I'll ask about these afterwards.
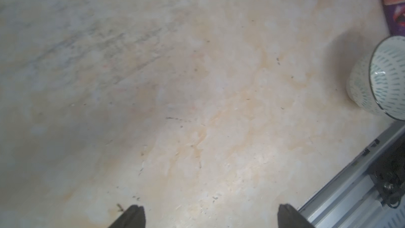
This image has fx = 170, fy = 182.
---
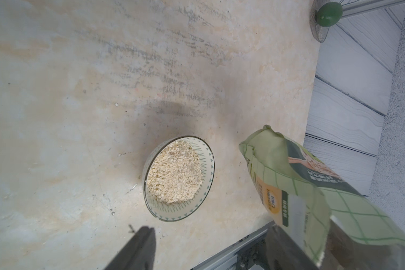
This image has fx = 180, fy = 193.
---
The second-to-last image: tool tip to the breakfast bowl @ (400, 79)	372 mm
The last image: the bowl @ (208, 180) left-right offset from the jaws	5 mm to the right
